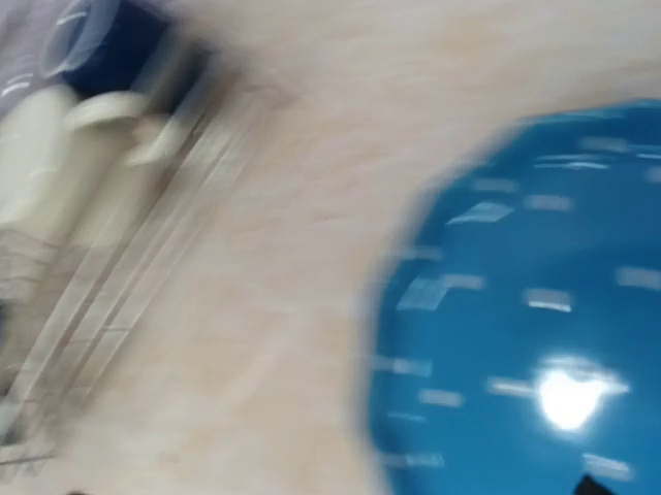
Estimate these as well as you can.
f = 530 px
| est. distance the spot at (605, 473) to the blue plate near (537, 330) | 5.9cm |
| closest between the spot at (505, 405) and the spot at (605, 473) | the spot at (605, 473) |
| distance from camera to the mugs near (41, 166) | 29.4cm |
